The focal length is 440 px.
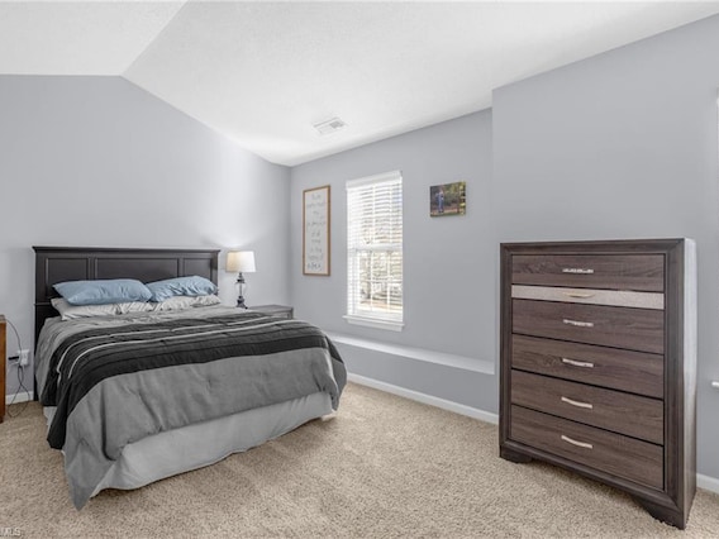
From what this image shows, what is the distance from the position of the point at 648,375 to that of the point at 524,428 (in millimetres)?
730

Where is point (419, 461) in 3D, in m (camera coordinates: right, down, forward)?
(0.35, 1.11, 2.54)

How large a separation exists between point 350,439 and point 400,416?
0.55 meters

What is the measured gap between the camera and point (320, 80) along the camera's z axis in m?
3.39

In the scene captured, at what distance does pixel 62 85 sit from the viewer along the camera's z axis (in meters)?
3.89

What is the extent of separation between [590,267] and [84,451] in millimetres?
2579

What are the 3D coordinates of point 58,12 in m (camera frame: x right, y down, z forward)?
(-1.92, -1.65, 2.86)

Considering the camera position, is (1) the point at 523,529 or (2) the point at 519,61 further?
(2) the point at 519,61

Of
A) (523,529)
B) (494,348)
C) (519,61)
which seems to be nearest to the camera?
(523,529)

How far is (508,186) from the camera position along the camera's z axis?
3.06 m

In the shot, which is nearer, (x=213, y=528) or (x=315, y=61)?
(x=213, y=528)

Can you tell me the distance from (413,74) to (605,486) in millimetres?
2790

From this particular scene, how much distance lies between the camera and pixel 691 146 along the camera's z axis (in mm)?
2235

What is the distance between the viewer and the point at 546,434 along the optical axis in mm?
2340

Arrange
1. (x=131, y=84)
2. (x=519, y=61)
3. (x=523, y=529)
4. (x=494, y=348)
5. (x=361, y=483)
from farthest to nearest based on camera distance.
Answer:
(x=131, y=84)
(x=494, y=348)
(x=519, y=61)
(x=361, y=483)
(x=523, y=529)

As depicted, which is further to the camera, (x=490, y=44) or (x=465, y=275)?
(x=465, y=275)

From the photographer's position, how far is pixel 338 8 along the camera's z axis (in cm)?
258

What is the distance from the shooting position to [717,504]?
6.79 feet

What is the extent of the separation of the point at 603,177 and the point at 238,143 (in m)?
3.80

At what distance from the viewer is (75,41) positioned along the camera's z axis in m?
3.28

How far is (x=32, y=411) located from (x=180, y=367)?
1917 millimetres

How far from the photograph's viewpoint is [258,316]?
342 cm

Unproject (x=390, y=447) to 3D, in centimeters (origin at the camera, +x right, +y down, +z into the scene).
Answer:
(20, 111, 273)
